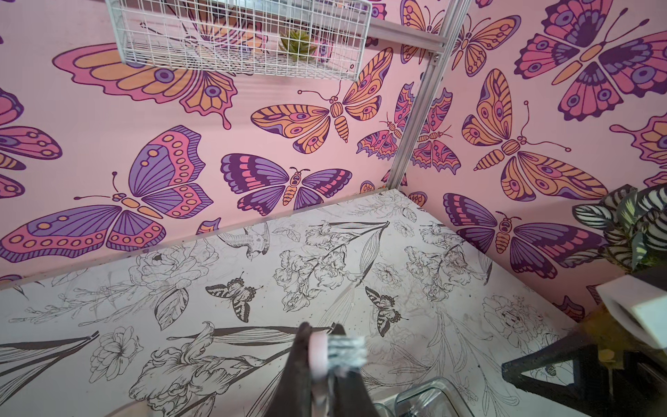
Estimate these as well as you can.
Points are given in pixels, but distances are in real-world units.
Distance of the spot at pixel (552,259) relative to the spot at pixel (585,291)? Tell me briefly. Best guess: 2.8 in.
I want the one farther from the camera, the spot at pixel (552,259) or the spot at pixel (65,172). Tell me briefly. I'd go with the spot at pixel (552,259).
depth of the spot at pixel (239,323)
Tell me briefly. It's about 14.4 in away.
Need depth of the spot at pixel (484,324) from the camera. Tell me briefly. It's roughly 17.3 in from the lens.
